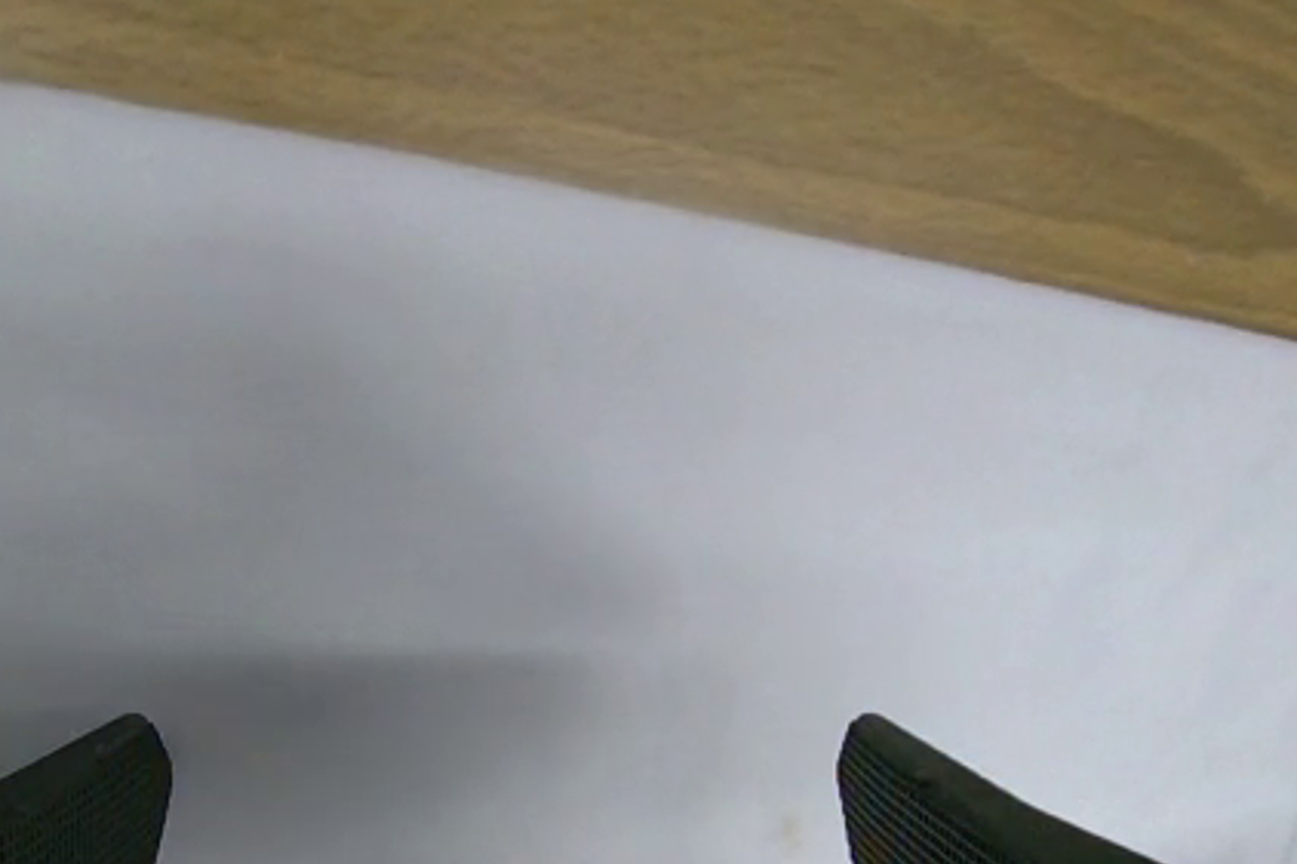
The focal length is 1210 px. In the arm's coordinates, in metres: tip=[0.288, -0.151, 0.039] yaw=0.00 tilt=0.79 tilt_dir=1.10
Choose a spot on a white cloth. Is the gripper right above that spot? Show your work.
White cloth: at (499, 521)
Where the gripper would land: (434, 701)
Offset right in the picture ≈ 0.009 m
Offset up in the picture ≈ 0.025 m
Picture right, in the arm's axes = (cos(yaw), sin(yaw)) = (cos(0.00), sin(0.00)) = (1.000, 0.000)
Picture up, in the arm's axes = (-sin(yaw), cos(yaw)) = (0.000, 1.000)
Move = offset right · picture right + offset up · picture up = 0.009 · (1.000, 0.000) + 0.025 · (0.000, 1.000) = (0.009, 0.025) m
New position = tip + move = (0.288, -0.151) + (0.009, 0.025) = (0.297, -0.126) m
Distance to move = √(0.009² + 0.025²) = 0.027 m
Lined up (within 0.02 m)? 0.027 ≥ 0.02, so no
